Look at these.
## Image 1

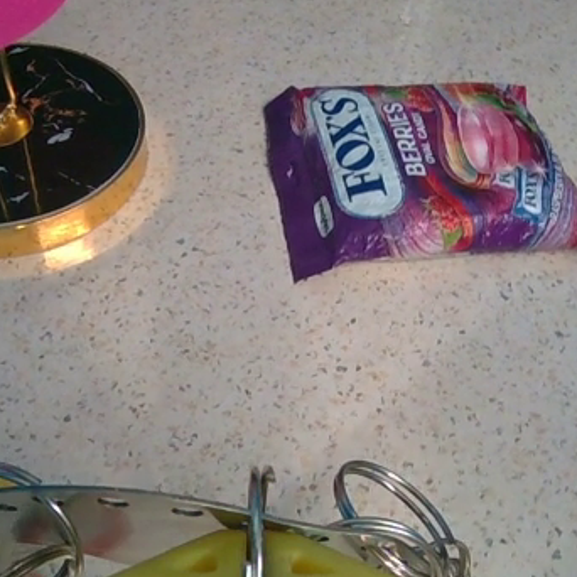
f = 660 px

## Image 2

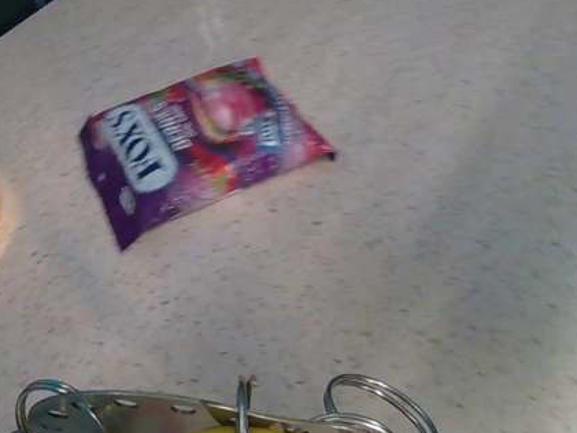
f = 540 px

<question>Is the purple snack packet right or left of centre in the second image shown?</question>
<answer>left</answer>
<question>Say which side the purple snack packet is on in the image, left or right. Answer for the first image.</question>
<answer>right</answer>
